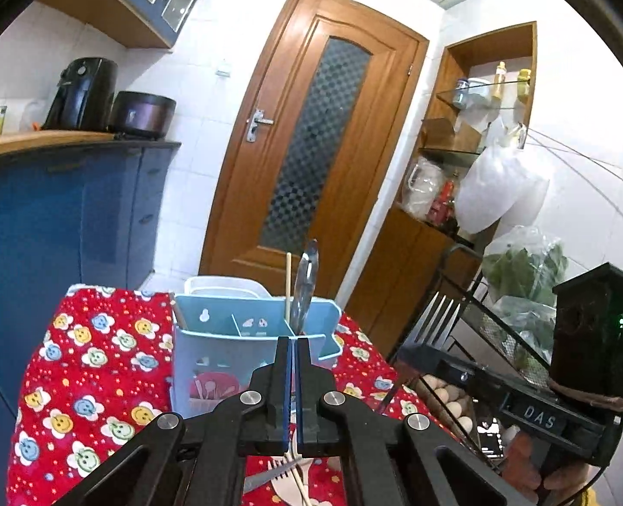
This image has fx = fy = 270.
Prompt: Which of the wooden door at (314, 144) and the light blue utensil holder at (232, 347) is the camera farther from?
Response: The wooden door, it's more distant.

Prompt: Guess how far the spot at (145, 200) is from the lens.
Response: Around 104.6 centimeters.

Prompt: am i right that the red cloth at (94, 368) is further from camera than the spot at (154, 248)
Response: no

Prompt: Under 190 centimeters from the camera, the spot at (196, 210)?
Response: yes

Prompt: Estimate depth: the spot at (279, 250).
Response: Estimated at 154.5 centimeters.

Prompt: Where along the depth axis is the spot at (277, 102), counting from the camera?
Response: I'd say 122.1 centimeters.

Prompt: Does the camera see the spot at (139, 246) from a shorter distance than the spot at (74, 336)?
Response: no

